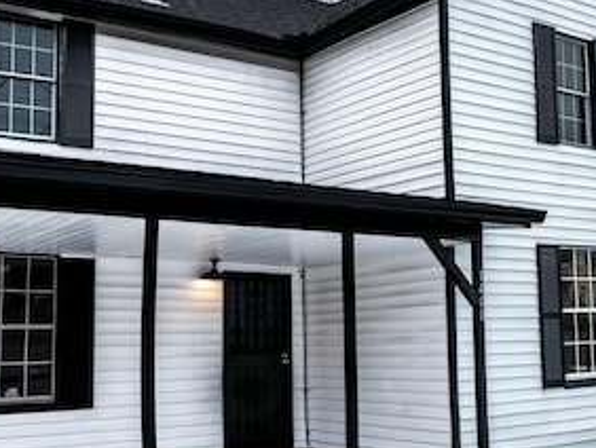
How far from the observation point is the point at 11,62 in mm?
8019

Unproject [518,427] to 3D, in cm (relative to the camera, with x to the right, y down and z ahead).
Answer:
(226, 209, 841)

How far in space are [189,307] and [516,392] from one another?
11.6 ft

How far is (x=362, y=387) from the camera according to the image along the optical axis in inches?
350

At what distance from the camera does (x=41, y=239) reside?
22.8 ft

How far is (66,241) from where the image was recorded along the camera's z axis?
23.4 feet

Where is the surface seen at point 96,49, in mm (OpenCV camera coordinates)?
(-2104, -1814, 8470)

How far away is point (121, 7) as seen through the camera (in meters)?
8.43

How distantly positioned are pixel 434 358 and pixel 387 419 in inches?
38.3

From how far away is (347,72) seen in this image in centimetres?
945

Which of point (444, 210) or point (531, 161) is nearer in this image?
point (444, 210)

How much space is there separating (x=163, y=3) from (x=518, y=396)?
5831 millimetres

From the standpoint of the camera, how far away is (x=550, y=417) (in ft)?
28.6

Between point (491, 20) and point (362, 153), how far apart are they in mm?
1981

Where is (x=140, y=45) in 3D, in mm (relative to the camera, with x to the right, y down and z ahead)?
(-1695, -1918, 8755)

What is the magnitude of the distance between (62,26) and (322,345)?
4.43 m

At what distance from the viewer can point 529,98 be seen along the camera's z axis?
913 cm

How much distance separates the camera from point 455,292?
7975 millimetres

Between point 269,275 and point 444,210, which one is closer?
point 444,210

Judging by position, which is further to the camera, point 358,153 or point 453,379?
point 358,153

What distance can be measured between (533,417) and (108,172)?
541 cm
